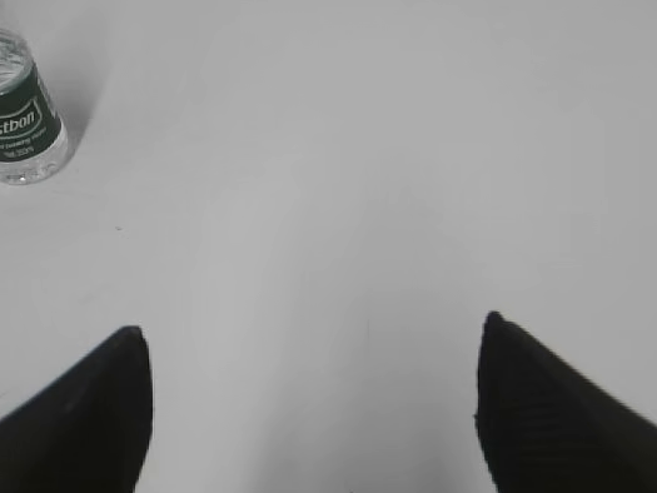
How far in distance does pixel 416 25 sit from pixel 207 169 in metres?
0.23

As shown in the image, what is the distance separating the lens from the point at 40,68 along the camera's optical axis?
0.48m

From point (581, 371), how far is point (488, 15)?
32.9cm

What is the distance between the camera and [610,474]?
74 mm

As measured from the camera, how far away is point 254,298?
14.66 inches

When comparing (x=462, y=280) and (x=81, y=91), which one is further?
(x=81, y=91)

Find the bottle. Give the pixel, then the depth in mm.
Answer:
[0, 109], 357 mm

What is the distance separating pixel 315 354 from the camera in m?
0.35

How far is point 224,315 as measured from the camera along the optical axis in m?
0.36

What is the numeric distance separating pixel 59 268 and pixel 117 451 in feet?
1.00

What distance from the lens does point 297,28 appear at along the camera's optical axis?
51.9cm

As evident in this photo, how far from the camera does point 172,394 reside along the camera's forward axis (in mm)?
337

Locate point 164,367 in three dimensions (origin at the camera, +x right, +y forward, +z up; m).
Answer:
(-0.092, 0.346, -0.068)

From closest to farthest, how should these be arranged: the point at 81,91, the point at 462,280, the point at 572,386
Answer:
the point at 572,386 < the point at 462,280 < the point at 81,91

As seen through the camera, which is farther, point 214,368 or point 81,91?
point 81,91

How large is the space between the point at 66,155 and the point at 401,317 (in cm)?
25.5

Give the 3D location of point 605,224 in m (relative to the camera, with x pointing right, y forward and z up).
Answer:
(0.185, 0.415, 0.015)

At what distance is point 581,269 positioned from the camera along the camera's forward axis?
0.40 meters
